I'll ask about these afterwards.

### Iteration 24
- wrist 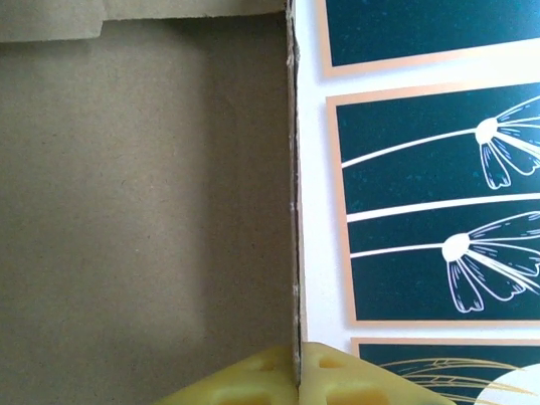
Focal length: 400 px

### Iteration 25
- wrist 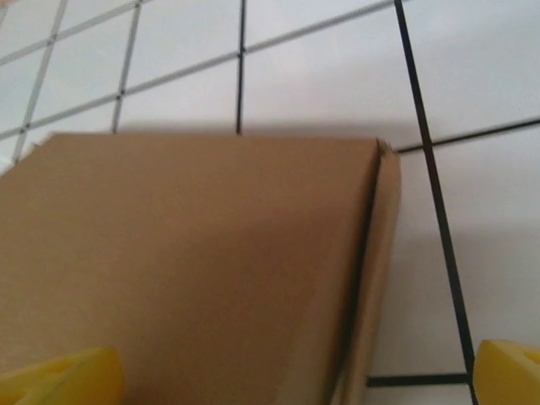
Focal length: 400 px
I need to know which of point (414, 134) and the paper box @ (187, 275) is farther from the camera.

point (414, 134)

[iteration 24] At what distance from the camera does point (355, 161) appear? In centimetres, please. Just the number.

48.3

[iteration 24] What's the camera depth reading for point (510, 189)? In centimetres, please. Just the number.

45.4

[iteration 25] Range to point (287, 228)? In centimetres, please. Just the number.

13.7

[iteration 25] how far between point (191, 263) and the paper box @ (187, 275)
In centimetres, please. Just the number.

0.5

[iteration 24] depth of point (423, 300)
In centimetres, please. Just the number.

53.3

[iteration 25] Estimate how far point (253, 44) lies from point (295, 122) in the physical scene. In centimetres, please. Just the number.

7.5

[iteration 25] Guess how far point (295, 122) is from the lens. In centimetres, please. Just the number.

22.1

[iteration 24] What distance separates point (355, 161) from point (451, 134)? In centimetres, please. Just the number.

11.2

